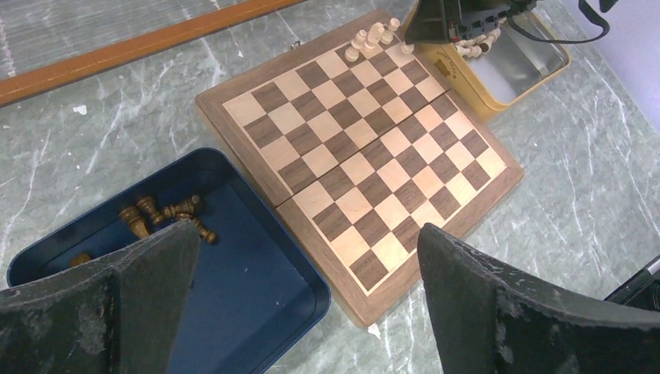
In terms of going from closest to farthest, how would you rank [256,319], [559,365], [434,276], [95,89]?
[559,365] < [434,276] < [256,319] < [95,89]

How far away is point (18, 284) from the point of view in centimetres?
28.0

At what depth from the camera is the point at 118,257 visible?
3.95 inches

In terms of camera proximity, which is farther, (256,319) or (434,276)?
(256,319)

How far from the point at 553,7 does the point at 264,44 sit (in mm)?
538

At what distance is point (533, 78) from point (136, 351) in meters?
0.639

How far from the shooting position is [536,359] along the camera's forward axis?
68 mm

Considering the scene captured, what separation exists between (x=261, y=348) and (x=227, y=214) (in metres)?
0.130

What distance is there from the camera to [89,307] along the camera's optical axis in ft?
0.260

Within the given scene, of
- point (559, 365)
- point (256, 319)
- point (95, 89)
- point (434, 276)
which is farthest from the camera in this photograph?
point (95, 89)

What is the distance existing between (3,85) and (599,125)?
771 millimetres

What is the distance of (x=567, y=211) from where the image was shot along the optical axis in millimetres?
514

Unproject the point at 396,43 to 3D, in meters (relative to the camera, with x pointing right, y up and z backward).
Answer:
(0.086, 0.187, -0.493)

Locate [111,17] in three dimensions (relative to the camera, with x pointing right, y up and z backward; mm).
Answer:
(-245, 190, -414)

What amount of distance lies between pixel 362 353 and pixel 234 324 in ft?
0.421

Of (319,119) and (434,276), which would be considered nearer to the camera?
(434,276)

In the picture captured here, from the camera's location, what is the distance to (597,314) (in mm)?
64

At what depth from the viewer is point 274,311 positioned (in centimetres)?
35.7

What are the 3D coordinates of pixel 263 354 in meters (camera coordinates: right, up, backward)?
(-0.060, -0.151, -0.342)

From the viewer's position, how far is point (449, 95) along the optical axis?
1.600ft

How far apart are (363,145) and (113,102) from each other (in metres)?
0.268

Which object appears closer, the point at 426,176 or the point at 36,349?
the point at 36,349

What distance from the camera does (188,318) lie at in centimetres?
33.6
